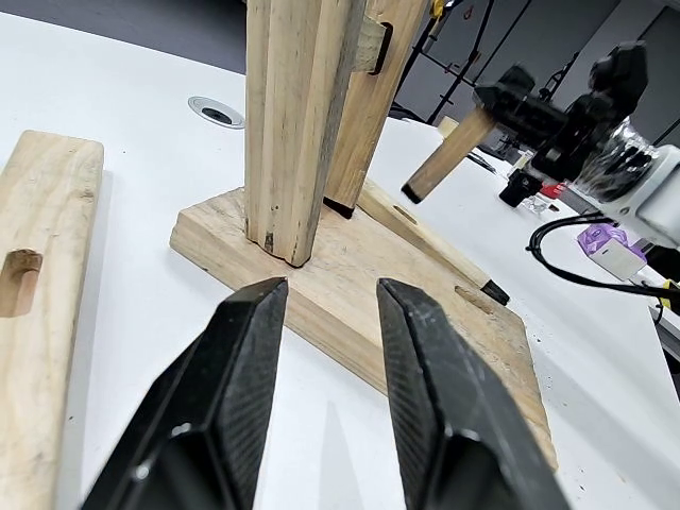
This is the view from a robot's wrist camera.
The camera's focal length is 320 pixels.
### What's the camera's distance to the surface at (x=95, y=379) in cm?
13.0

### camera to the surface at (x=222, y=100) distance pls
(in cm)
37.8

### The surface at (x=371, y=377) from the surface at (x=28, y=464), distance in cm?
14.2

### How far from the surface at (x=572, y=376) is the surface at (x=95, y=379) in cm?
37.3

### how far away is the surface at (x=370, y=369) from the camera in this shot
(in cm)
18.1

